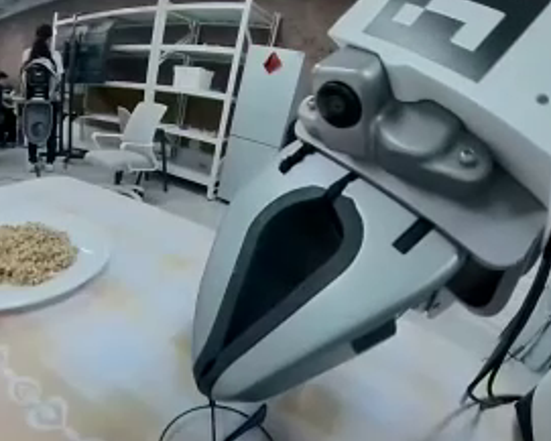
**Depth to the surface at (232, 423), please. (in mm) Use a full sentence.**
The z-distance from the camera to the surface at (232, 423) is 118 millimeters.

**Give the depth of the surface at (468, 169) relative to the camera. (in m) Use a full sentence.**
The estimated depth of the surface at (468, 169) from the camera is 0.092 meters.

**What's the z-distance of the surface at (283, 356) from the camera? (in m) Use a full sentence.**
Relative to the camera, the surface at (283, 356) sits at a depth of 0.096 meters.

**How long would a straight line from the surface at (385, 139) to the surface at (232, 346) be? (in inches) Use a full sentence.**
The Euclidean distance from the surface at (385, 139) to the surface at (232, 346) measures 3.6 inches.

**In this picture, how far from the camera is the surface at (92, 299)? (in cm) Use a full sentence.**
Measured from the camera, the surface at (92, 299) is 16.8 centimeters away.

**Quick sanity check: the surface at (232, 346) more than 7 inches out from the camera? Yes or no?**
No.

